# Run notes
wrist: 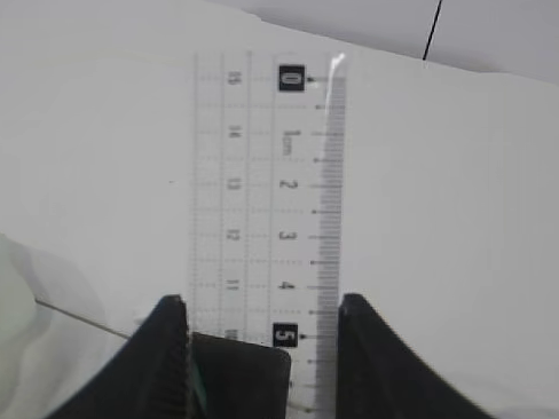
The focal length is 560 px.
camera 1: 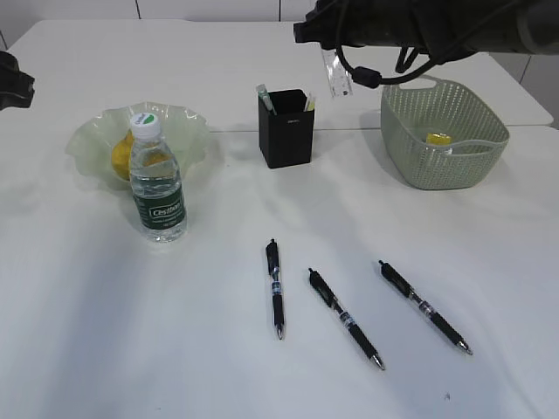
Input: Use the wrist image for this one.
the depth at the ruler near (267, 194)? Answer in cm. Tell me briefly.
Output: Approximately 11.5 cm.
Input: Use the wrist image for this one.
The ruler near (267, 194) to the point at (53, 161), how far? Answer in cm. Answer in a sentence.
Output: The distance is about 49.6 cm.
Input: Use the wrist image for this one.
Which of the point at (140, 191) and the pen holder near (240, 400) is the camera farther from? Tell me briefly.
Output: Looks like the point at (140, 191).
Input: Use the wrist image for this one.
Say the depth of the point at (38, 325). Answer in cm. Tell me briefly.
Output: Somewhere near 41.0 cm.
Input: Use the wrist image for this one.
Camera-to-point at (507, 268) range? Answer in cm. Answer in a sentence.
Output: It's roughly 49.2 cm from the lens.
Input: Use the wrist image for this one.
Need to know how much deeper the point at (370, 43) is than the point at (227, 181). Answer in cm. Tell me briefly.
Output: Around 70.2 cm, I think.
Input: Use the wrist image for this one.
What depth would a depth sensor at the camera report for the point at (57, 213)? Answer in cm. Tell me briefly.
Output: Somewhere near 50.1 cm.
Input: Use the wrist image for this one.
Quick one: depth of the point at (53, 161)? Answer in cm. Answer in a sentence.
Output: The camera is 55.6 cm from the point at (53, 161).
